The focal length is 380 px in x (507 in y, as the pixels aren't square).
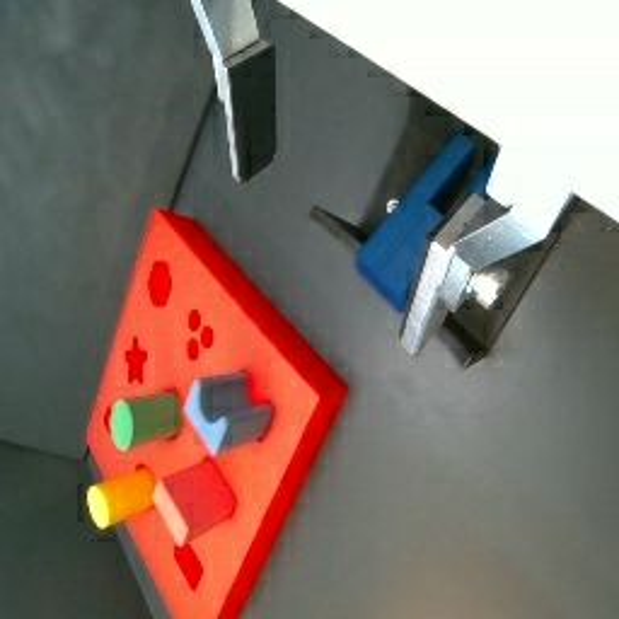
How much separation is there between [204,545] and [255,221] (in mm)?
228

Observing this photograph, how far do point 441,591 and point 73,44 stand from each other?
0.48m

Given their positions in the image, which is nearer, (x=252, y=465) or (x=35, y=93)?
(x=252, y=465)

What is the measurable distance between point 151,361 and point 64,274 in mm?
156

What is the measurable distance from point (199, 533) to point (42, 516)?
310 mm

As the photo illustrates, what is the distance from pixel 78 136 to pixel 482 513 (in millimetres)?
451

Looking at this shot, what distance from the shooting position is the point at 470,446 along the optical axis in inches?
10.38

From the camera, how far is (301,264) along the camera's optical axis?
0.34 meters

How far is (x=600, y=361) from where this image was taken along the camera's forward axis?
0.739 feet

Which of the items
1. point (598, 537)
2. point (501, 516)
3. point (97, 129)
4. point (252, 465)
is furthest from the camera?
point (97, 129)

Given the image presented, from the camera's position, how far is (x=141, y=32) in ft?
1.20

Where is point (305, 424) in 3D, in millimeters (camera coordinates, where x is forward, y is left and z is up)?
(279, -3, -62)

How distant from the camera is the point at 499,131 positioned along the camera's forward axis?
7.1 cm

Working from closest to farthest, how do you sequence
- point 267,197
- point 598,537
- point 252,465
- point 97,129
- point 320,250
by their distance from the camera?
point 598,537, point 252,465, point 320,250, point 267,197, point 97,129

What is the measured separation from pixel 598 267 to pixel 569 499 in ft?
0.36

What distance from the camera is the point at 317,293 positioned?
332 millimetres

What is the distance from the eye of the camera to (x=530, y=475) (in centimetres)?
24.4

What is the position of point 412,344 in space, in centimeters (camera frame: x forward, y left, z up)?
(12.7, -3.7, -0.8)

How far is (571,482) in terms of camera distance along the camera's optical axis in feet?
0.76

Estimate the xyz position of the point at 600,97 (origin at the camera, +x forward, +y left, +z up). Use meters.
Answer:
(0.057, -0.046, 0.025)

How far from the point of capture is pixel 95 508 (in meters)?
0.34

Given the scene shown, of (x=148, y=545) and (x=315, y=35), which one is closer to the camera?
(x=315, y=35)
